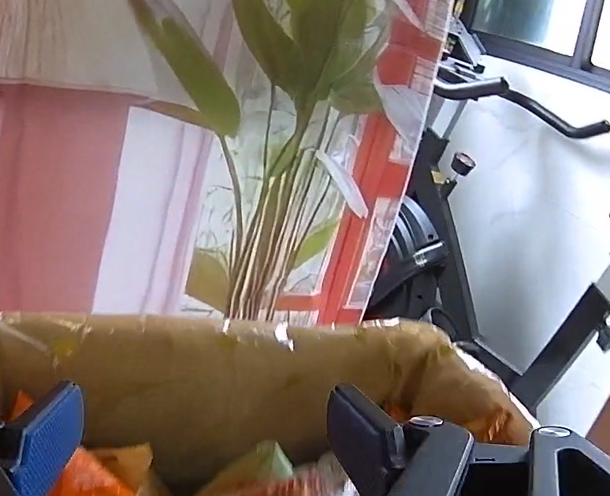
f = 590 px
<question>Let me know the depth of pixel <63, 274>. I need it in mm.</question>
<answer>441 millimetres.</answer>
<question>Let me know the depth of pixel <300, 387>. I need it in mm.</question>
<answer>341 millimetres.</answer>
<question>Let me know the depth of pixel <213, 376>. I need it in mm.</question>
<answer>315 millimetres.</answer>
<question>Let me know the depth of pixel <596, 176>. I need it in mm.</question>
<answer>1224 millimetres.</answer>
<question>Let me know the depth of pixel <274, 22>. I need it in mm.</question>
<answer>481 millimetres.</answer>
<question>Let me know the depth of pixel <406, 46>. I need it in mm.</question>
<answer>610 millimetres.</answer>
